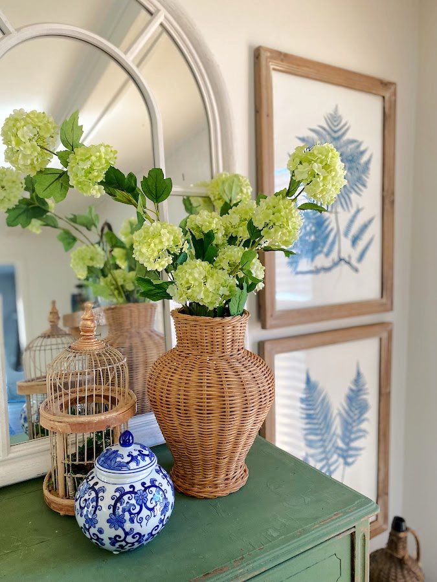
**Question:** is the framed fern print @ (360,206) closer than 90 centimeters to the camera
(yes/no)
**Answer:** No.

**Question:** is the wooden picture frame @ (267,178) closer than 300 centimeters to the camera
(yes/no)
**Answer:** Yes.

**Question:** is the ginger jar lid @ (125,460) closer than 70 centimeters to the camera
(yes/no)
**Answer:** No.

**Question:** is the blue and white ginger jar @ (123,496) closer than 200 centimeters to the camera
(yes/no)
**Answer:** Yes.

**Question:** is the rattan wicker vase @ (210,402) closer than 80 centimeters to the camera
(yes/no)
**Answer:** No.

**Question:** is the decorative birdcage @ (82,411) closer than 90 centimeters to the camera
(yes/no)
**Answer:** No.

